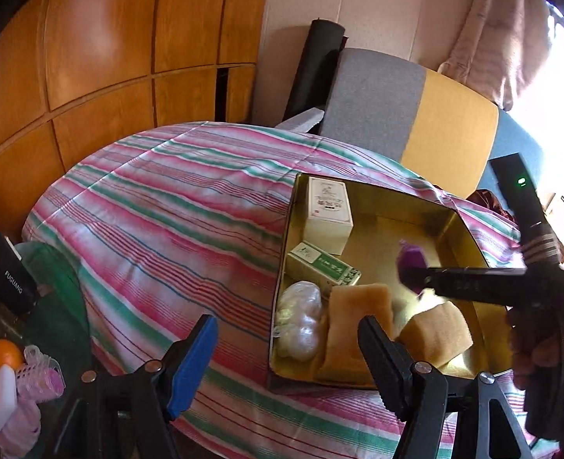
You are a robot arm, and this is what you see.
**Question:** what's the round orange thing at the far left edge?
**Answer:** an orange ball or fruit

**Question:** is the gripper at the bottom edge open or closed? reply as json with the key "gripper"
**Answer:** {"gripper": "open"}

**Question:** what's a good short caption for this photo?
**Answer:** A robot gripper reaches over a bin of small items on a striped bedspread.

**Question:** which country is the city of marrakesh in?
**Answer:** Marrakesh is in Morocco.

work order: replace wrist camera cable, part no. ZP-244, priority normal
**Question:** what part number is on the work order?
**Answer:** ZP-244

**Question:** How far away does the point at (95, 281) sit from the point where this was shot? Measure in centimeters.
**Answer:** About 21.2 cm from the camera.

